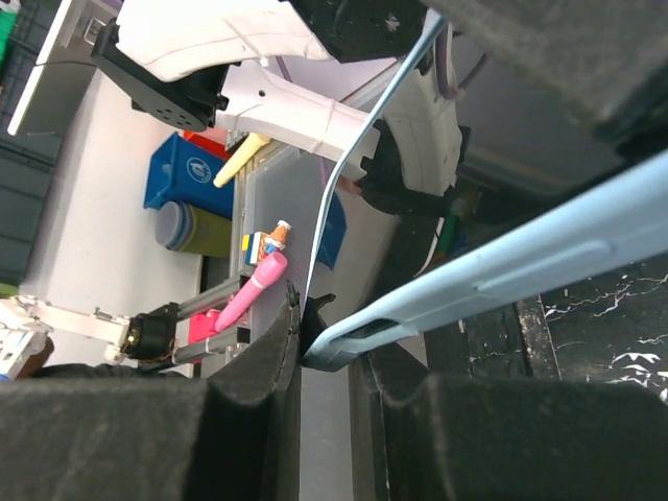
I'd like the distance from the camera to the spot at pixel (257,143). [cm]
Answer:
94.6 cm
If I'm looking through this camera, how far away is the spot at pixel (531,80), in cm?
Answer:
4.0 cm
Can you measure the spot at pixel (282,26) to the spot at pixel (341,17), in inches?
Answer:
2.0 in
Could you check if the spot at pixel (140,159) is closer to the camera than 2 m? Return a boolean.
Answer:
false
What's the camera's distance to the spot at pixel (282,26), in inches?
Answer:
9.4 in
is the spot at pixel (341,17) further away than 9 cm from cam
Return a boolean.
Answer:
true
